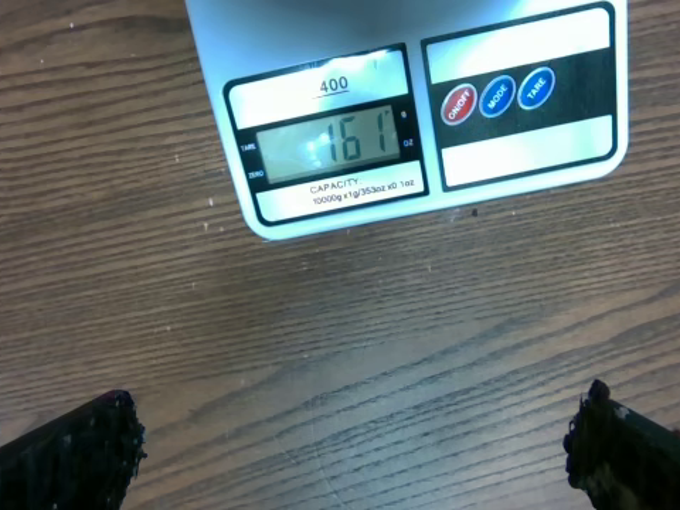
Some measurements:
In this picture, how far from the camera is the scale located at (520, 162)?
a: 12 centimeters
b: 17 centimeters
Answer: b
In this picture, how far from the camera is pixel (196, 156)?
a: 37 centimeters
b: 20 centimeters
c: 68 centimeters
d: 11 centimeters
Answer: b
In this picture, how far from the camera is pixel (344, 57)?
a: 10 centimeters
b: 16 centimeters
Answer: b
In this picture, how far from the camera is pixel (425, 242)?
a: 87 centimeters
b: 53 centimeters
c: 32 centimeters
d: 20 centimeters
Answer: d
